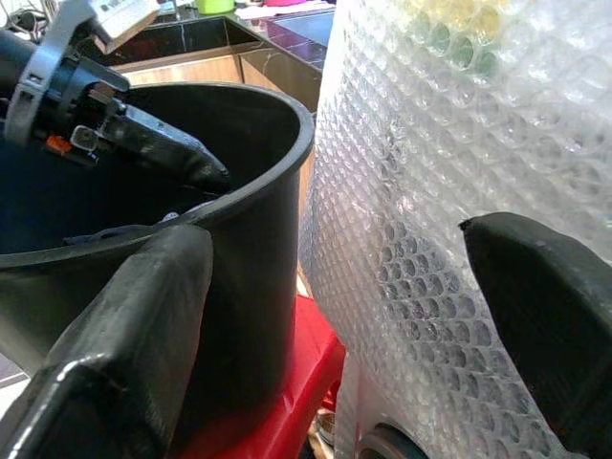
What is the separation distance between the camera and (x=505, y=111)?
108 mm

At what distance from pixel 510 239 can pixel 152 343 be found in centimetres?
7.2

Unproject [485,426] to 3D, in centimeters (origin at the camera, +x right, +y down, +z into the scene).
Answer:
(6.7, 7.5, 14.3)

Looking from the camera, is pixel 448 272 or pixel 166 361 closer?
pixel 166 361

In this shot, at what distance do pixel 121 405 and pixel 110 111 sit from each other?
19.9cm

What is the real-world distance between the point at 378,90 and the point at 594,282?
13.1 centimetres

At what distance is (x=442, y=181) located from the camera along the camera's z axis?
14.0 centimetres

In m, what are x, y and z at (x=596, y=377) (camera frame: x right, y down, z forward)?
(0.047, 0.024, 0.062)

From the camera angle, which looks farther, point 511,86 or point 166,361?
point 511,86

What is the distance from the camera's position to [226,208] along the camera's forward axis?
0.625 feet

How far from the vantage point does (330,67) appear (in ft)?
0.754

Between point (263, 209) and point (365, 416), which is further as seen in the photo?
point (365, 416)

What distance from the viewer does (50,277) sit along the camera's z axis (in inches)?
6.76

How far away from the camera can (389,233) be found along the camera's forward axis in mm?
183

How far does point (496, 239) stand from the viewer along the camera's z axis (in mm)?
85

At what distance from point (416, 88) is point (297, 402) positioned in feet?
1.253

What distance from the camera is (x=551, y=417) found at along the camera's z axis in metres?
0.072

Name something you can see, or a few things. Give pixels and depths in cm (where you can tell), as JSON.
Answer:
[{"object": "bucket", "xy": [239, 238]}, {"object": "bubble wrap", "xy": [459, 143], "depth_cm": 12.7}]
